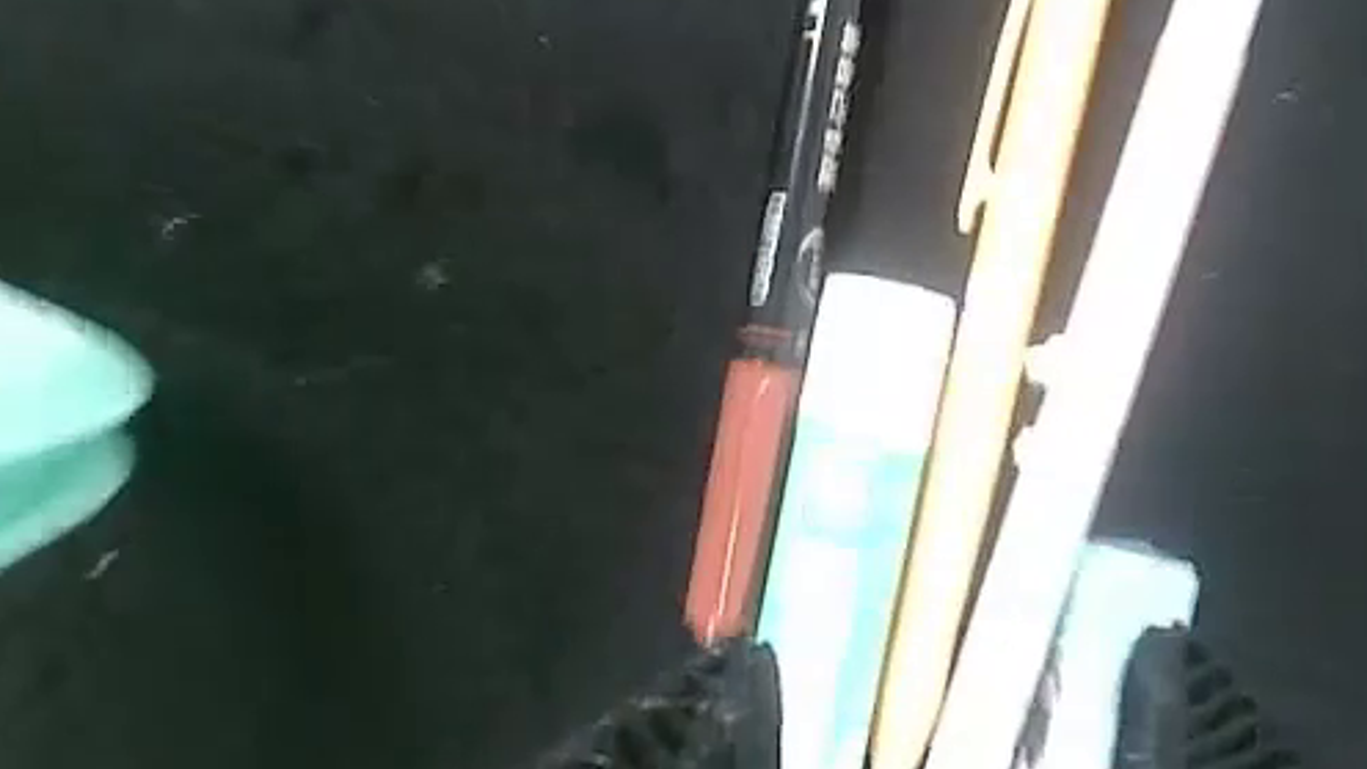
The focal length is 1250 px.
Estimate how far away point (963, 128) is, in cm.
19.5
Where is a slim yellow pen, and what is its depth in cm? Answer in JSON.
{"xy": [1004, 279], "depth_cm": 18.9}
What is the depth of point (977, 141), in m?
0.19
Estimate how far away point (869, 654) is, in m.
0.19
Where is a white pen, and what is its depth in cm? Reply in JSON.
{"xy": [1114, 332], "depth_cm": 18.9}
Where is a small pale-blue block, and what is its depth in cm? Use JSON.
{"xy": [1084, 751], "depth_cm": 19.2}
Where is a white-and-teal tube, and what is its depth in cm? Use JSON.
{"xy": [841, 530], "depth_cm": 18.3}
